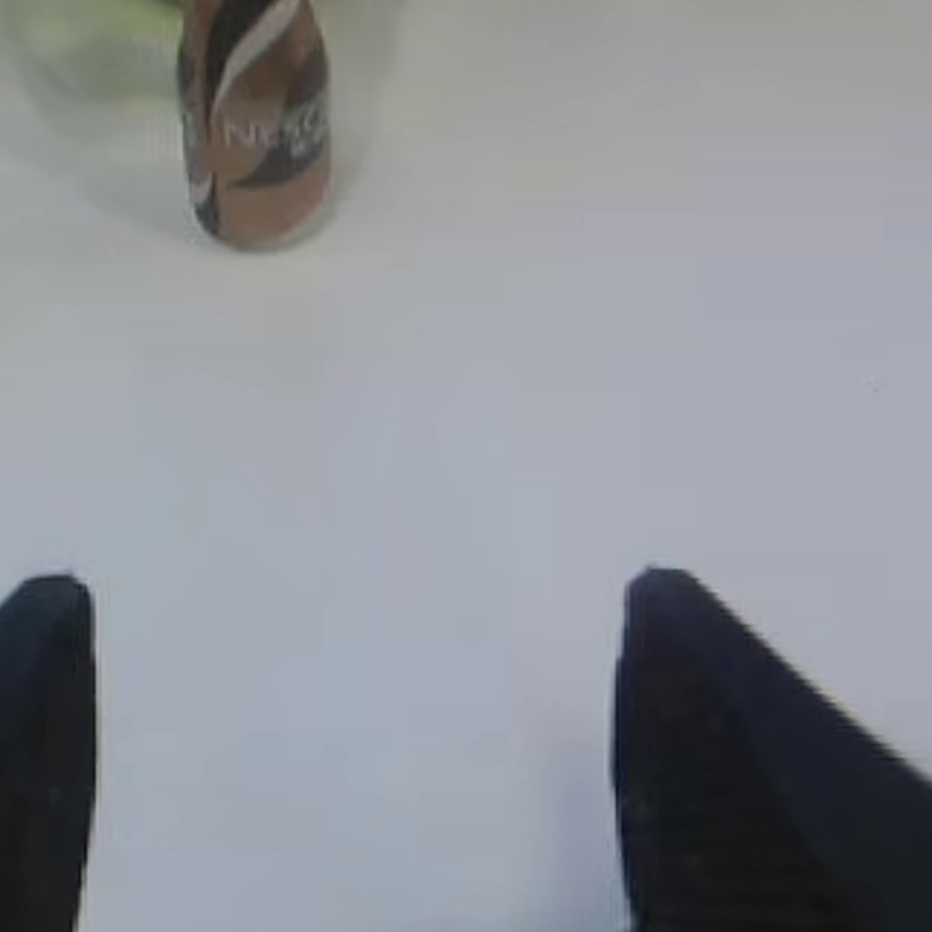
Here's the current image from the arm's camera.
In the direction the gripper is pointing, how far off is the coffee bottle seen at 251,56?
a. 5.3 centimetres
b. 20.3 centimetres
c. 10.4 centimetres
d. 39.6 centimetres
d
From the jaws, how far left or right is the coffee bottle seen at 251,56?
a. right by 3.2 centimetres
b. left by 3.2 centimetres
b
